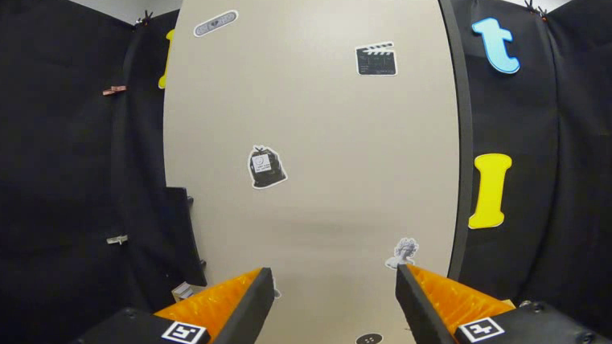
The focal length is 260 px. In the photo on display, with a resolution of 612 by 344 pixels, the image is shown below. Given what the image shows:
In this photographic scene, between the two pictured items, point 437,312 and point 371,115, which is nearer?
point 437,312

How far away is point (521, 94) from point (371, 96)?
0.87m

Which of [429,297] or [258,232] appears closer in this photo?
[429,297]

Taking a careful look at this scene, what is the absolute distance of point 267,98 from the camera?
298 mm

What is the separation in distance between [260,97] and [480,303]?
30.4 cm

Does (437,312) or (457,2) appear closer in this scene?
(437,312)

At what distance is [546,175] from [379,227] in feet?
3.06

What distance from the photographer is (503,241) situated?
2.541ft

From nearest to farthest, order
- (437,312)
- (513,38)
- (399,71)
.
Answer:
(437,312) → (399,71) → (513,38)

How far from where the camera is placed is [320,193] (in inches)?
11.99

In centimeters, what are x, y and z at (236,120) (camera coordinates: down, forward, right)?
(-7.0, 30.7, -8.6)

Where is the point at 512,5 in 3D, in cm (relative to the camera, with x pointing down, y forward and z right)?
(-83.3, 63.6, 87.4)

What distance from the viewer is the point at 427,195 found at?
0.940ft

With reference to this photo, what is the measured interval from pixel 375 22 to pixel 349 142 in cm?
17.9

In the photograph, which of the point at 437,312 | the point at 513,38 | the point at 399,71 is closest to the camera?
the point at 437,312

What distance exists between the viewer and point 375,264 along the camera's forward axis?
1.009ft

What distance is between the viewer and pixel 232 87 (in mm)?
302

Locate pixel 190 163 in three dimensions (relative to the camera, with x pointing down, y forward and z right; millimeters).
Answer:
(-11, 323, -151)

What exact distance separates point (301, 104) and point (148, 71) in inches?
36.95

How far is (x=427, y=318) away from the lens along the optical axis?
8.7 centimetres

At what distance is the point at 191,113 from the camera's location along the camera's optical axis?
0.31 meters

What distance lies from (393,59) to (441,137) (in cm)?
12.1

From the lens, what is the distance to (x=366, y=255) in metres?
0.31
